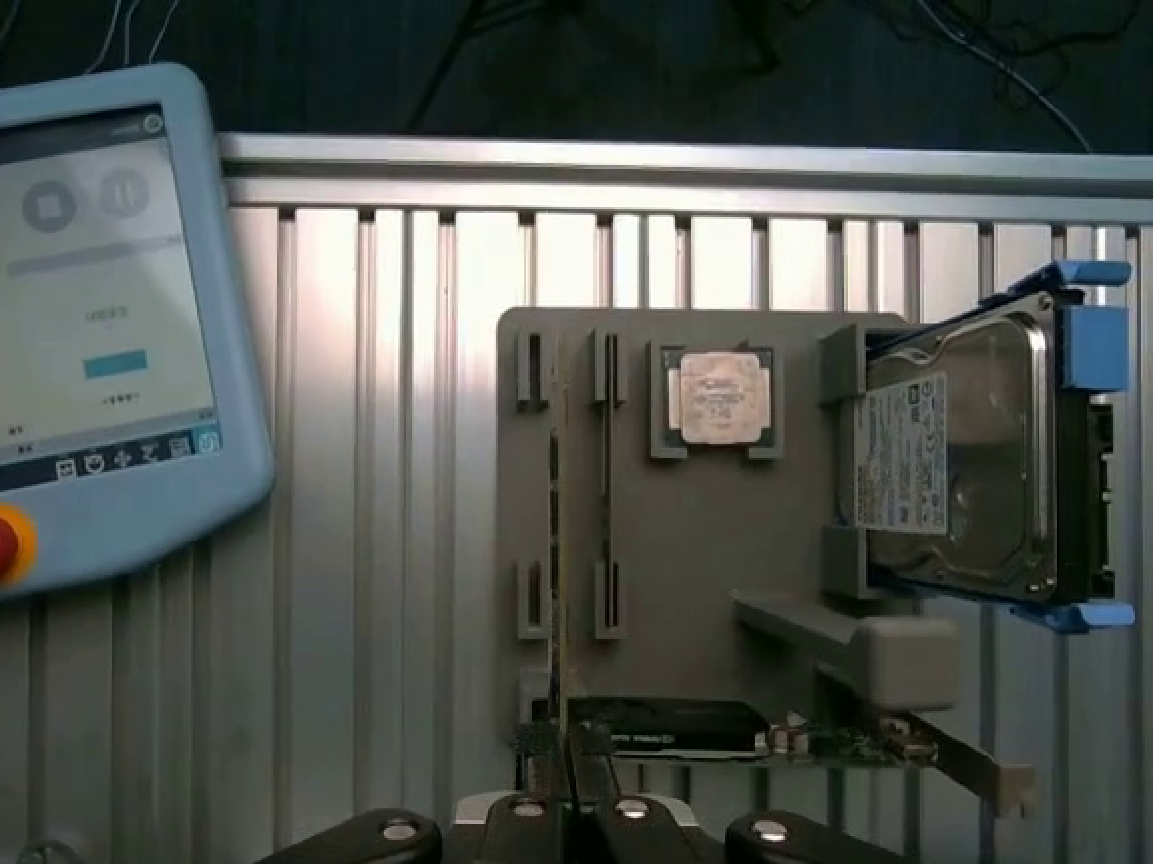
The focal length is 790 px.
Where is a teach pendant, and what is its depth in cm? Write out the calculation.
Location: (38, 339)
Opposite edges: (4, 90), (82, 583)
Size in the image = sqrt((82 - 4)^2 + (583 - 90)^2) = 499 px
True size: about 22.7 cm
Distance = focal length * true size / size in the image = 790 * 22.7 / 499 = 35.9 cm
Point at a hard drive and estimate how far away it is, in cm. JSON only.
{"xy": [964, 468], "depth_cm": 28.1}
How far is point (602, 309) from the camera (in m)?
0.387
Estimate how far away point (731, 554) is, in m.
0.386
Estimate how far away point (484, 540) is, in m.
0.386
